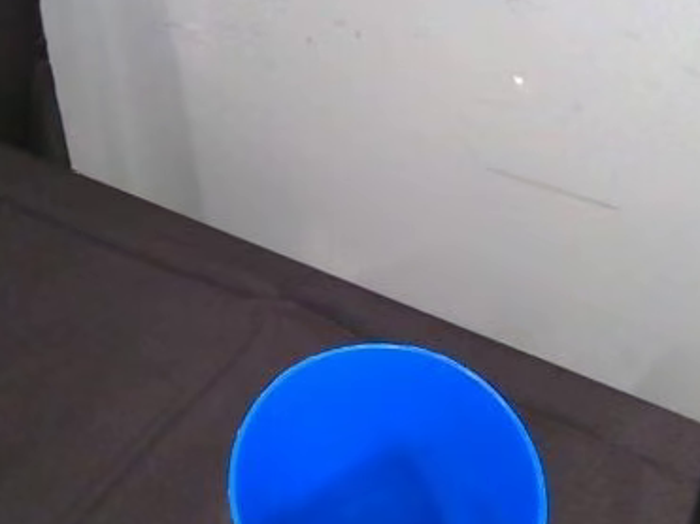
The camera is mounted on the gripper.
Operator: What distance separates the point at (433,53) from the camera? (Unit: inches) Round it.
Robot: 26 in
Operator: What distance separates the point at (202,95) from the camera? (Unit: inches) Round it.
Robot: 33 in
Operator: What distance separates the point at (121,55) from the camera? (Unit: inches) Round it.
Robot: 34 in
